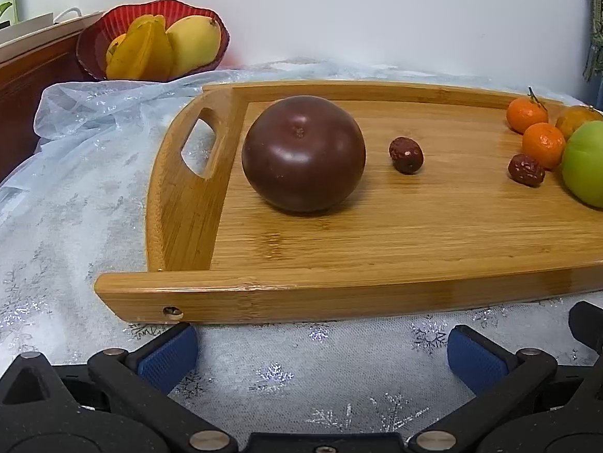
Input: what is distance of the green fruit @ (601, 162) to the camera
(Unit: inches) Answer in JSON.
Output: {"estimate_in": 7.8}
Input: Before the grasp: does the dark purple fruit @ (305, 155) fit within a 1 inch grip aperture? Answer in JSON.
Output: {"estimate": false}
